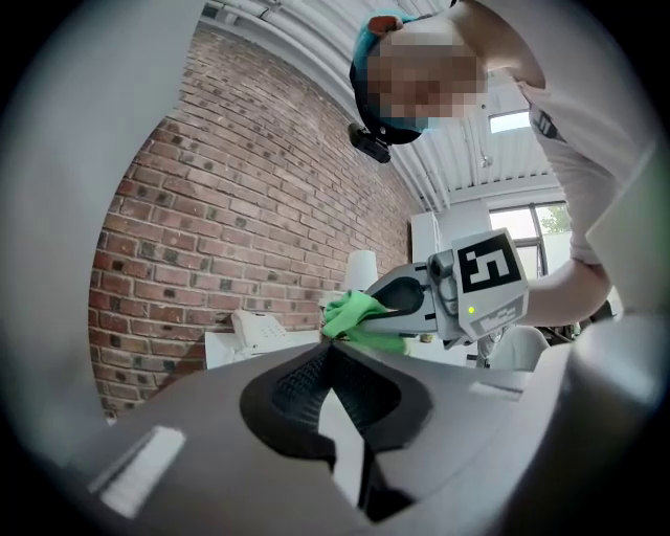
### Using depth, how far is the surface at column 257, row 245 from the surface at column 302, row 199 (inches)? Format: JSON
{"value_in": 13.0}

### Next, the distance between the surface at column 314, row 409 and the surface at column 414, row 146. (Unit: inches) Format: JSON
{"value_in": 95.8}

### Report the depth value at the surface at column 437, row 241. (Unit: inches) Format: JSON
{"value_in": 65.7}

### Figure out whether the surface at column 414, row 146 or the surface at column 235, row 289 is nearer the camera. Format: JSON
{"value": "surface at column 235, row 289"}

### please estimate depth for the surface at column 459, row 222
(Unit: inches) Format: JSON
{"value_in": 96.5}

